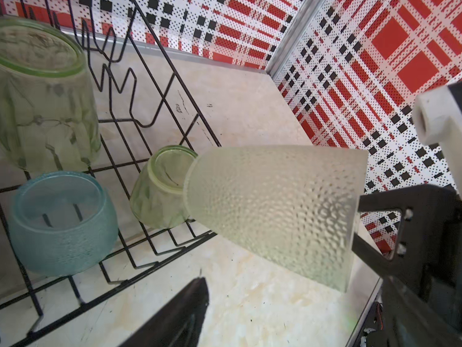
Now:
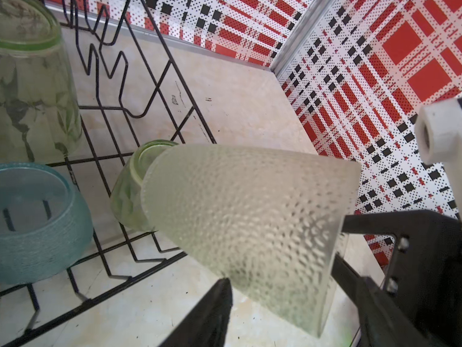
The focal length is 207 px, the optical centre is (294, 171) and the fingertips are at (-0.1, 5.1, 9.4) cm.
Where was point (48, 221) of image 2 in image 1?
[88, 218]
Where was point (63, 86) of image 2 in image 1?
[88, 104]
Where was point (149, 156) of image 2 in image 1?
[162, 160]
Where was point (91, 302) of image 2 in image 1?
[125, 283]
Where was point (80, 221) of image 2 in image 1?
[109, 219]
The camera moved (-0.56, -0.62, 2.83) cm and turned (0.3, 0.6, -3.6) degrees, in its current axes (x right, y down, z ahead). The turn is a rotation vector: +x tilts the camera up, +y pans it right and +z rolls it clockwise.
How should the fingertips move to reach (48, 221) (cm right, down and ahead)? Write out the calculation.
In image 1: (88, 218)
Lens distortion: small
With the camera's turn undone = (88, 218) rotated by (-0.3, -0.6, 3.6) degrees = (81, 206)
Shift in x = 81 - 48 = 33 px
Pixels from centre = 81 - 294 = -213 px
Depth = (focal length × move right - pixels from centre × move ahead) / shift = (207 × (-0.56) - (-213) × 2.83) / 33 = (-115.92 - (-602.79)) / 33 = 486.87 / 33 = 14.8 cm
Right of the camera ≈ -17.6 cm
Down from the camera ≈ 3.3 cm
From the fingertips = (right, down, depth) - fingertips = (-17.6, 3.3, 14.8) - (-0.1, 5.1, 9.4) = (-17.5, -1.8, 5.4) cm
Between the fingers? no
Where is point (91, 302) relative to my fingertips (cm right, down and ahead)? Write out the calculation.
In image 1: (125, 283)
Lens distortion: small
With the camera's turn undone = (125, 283) rotated by (-0.3, -0.6, 3.6) degrees = (114, 274)
Shift in y = 274 - 302 = -28 px
Pixels from centre = 274 - 171 = 103 px
Depth = (focal length × move down - pixels from centre × move ahead) / shift = (207 × (-0.62) - 103 × 2.83) / (-28) = (-128.34 - 291.49) / (-28) = -419.83 / (-28) = 15.0 cm
Right of the camera ≈ -14.8 cm
Down from the camera ≈ 8.8 cm
From the fingertips = (right, down, depth) - fingertips = (-14.8, 8.8, 15.0) - (-0.1, 5.1, 9.4) = (-14.7, 3.7, 5.6) cm
Between the fingers? no
